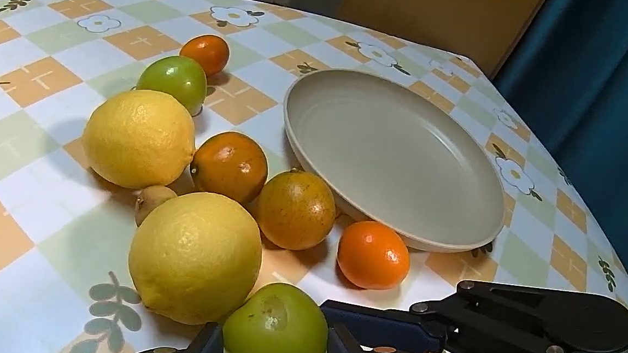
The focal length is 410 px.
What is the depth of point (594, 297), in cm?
13.8
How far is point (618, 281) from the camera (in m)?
0.35
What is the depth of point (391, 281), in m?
0.22
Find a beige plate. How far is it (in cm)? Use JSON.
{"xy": [396, 162], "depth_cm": 32.0}
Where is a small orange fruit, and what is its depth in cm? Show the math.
Pixel: (229, 166)
Edges: (195, 153), (266, 177)
Size in pixels = √((266 − 195)² + (177 − 153)²) = 75 px
Actual size ≈ 4.1 cm
Distance = focal length × actual size ÷ size in pixels = 410 × 4.1 ÷ 75 = 22.4 cm
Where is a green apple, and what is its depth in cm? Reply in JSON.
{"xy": [277, 331], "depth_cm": 15.6}
